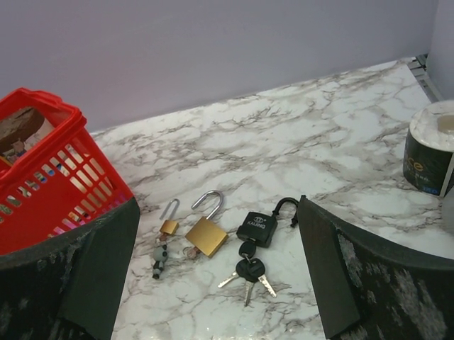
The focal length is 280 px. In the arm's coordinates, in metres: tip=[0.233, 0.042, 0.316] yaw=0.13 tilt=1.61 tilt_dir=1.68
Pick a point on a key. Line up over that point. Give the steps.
Key: pixel (256, 268)
Spot straight below the gripper: (299, 334)
Gap right in the image ≈ -0.046 m
Gap up in the image ≈ 0.090 m
Image right, in the arm's axes = (cos(yaw), sin(yaw)) = (cos(0.13), sin(0.13)) = (0.992, 0.130)
Image up, in the arm's axes = (-sin(yaw), cos(yaw)) = (-0.130, 0.992)
Move = gap right × image right + gap up × image up = -0.046 × (0.992, 0.130) + 0.090 × (-0.130, 0.992) = (-0.057, 0.083) m
Goal = tip + move = (0.233, 0.042) + (-0.057, 0.083) = (0.176, 0.125) m
Distance to move = √((-0.057)² + 0.083²) = 0.101 m
Already lined up (within 0.02 m)? 0.101 ≥ 0.02, so no
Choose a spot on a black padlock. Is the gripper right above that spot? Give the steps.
Black padlock: pixel (257, 229)
Spot straight below the gripper: (299, 334)
Gap right in the image ≈ -0.035 m
Gap up in the image ≈ 0.148 m
Image right, in the arm's axes = (cos(yaw), sin(yaw)) = (cos(0.13), sin(0.13)) = (0.992, 0.130)
Image up, in the arm's axes = (-sin(yaw), cos(yaw)) = (-0.130, 0.992)
Move = gap right × image right + gap up × image up = -0.035 × (0.992, 0.130) + 0.148 × (-0.130, 0.992) = (-0.054, 0.142) m
Goal = tip + move = (0.233, 0.042) + (-0.054, 0.142) = (0.179, 0.184) m
Distance to move = √((-0.054)² + 0.142²) = 0.152 m
Lined up (within 0.02 m)? 0.152 ≥ 0.02, so no
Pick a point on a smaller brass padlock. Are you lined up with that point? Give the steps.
Smaller brass padlock: pixel (169, 227)
Spot straight below the gripper: (299, 334)
Gap right in the image ≈ -0.209 m
Gap up in the image ≈ 0.196 m
Image right, in the arm's axes = (cos(yaw), sin(yaw)) = (cos(0.13), sin(0.13)) = (0.992, 0.130)
Image up, in the arm's axes = (-sin(yaw), cos(yaw)) = (-0.130, 0.992)
Move = gap right × image right + gap up × image up = -0.209 × (0.992, 0.130) + 0.196 × (-0.130, 0.992) = (-0.233, 0.167) m
Goal = tip + move = (0.233, 0.042) + (-0.233, 0.167) = (0.000, 0.209) m
Distance to move = √((-0.233)² + 0.167²) = 0.287 m
Lined up (within 0.02 m)? 0.287 ≥ 0.02, so no
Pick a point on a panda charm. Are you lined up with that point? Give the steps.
Panda charm: pixel (159, 253)
Spot straight below the gripper: (299, 334)
Gap right in the image ≈ -0.214 m
Gap up in the image ≈ 0.139 m
Image right, in the arm's axes = (cos(yaw), sin(yaw)) = (cos(0.13), sin(0.13)) = (0.992, 0.130)
Image up, in the arm's axes = (-sin(yaw), cos(yaw)) = (-0.130, 0.992)
Move = gap right × image right + gap up × image up = -0.214 × (0.992, 0.130) + 0.139 × (-0.130, 0.992) = (-0.230, 0.110) m
Goal = tip + move = (0.233, 0.042) + (-0.230, 0.110) = (0.003, 0.152) m
Distance to move = √((-0.230)² + 0.110²) = 0.255 m
Lined up (within 0.02 m)? 0.255 ≥ 0.02, so no
